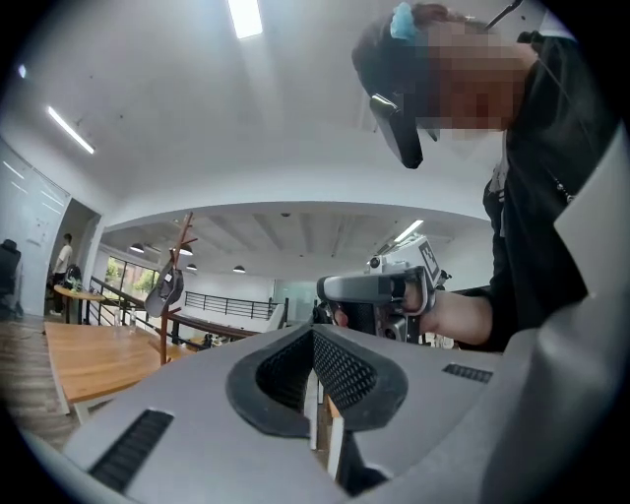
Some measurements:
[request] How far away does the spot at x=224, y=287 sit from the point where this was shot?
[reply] 6.762 meters
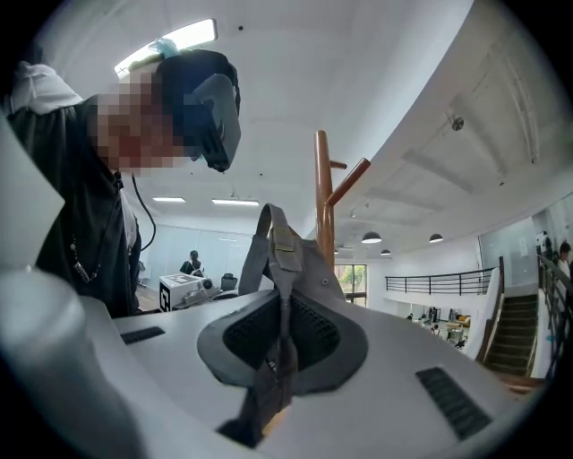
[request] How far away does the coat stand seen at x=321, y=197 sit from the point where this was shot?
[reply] 0.237 meters
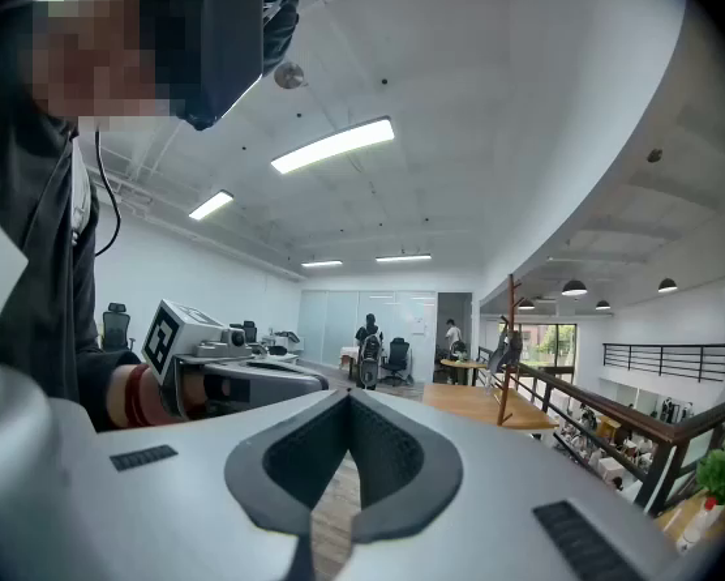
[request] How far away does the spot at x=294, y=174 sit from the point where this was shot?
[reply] 2.864 meters
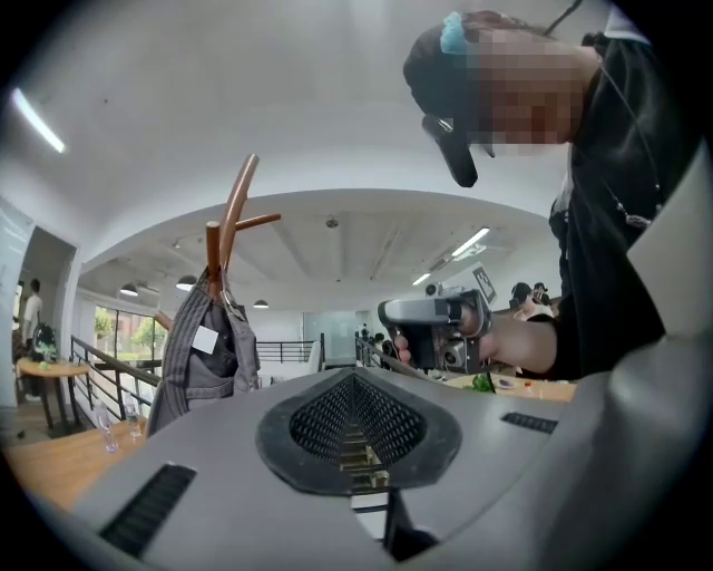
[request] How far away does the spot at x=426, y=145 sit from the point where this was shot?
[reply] 1.162 meters
